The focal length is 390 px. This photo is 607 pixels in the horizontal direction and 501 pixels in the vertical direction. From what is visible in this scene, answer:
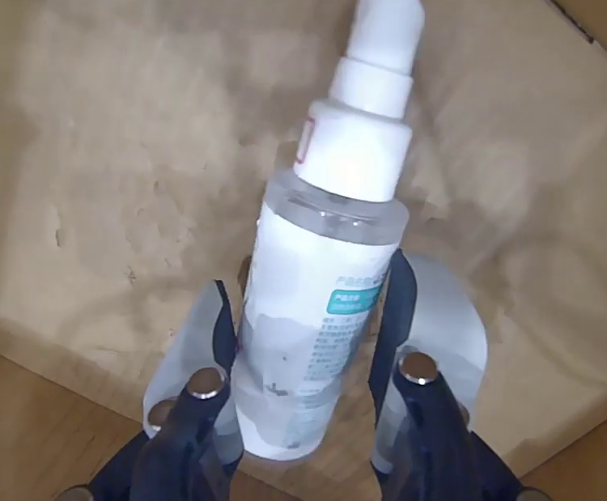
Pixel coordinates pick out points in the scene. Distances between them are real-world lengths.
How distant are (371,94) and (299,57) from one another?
0.133 ft

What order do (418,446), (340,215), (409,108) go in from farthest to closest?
(409,108) > (340,215) > (418,446)

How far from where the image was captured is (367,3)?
86 mm

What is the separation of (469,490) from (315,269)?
0.05 m

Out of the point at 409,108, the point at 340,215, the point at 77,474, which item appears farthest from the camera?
the point at 77,474

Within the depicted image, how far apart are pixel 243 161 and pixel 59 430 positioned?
0.14 meters

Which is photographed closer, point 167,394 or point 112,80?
point 167,394

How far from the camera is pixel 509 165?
0.12 m

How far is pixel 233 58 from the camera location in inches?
4.60

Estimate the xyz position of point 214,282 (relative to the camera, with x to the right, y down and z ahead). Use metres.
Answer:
(-0.027, 0.010, 0.118)

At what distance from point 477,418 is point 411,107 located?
13.4cm

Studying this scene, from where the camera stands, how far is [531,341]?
0.480ft

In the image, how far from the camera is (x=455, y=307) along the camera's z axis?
0.09 meters

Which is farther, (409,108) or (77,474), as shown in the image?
(77,474)

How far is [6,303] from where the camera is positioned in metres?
0.16

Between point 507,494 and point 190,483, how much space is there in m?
0.06

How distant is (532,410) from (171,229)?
165 mm

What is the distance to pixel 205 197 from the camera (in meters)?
0.14

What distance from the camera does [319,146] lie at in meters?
0.09

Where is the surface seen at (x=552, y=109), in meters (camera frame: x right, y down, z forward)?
(0.074, -0.042, 0.113)

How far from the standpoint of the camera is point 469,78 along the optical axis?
0.367 ft

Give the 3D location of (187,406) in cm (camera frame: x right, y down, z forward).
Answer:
(-2.4, 3.2, 7.8)

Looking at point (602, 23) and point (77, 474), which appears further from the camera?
point (77, 474)
